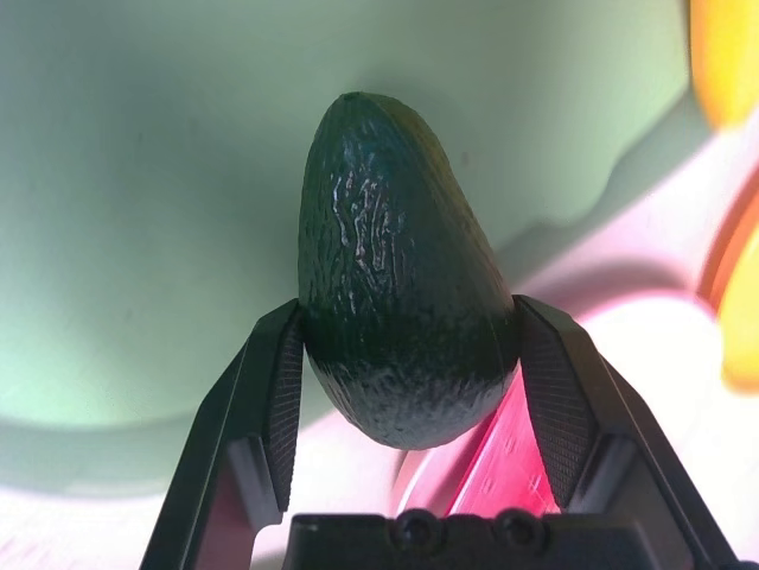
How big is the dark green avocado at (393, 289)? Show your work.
True size ≈ 8.4 cm
Endpoints: (321, 121), (457, 436)
Size in pixels = √((457 - 321)² + (436 - 121)²) = 343 px
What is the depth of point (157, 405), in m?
0.16
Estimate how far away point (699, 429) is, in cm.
28.1
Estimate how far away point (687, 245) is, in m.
0.22
